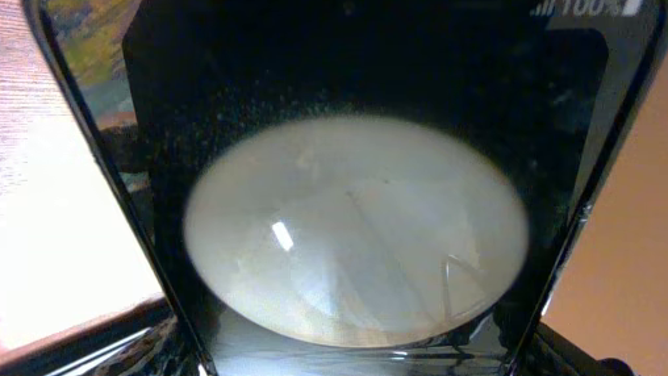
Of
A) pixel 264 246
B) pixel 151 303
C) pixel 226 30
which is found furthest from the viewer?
pixel 151 303

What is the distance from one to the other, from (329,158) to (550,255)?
1.65 inches

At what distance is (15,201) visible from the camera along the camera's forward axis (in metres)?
0.26

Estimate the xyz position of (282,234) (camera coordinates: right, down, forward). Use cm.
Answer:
(-0.9, 0.8, 7.3)

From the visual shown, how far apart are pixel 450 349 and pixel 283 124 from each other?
5.7 centimetres

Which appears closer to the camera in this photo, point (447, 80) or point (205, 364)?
point (447, 80)

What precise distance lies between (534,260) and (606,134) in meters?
0.03

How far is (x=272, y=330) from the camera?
0.278ft

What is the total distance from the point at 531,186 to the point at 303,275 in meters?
0.04

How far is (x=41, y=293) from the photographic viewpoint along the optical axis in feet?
1.06

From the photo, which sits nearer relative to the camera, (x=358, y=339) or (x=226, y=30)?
(x=226, y=30)

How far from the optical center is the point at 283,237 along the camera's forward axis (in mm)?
73

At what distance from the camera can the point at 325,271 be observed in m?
0.08

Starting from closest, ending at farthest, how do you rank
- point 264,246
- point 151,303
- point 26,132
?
point 264,246, point 26,132, point 151,303

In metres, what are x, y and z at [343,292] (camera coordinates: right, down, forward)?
(0.002, 0.019, 0.078)

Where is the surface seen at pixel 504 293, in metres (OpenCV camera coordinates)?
(0.031, 0.020, 0.076)

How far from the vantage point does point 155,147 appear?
64 mm

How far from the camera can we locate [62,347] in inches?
15.08

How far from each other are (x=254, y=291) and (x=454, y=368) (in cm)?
4.6

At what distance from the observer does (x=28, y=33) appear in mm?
209

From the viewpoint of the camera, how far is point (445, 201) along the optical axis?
0.220 feet

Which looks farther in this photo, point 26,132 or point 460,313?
point 26,132

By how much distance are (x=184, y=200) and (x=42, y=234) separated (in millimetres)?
278
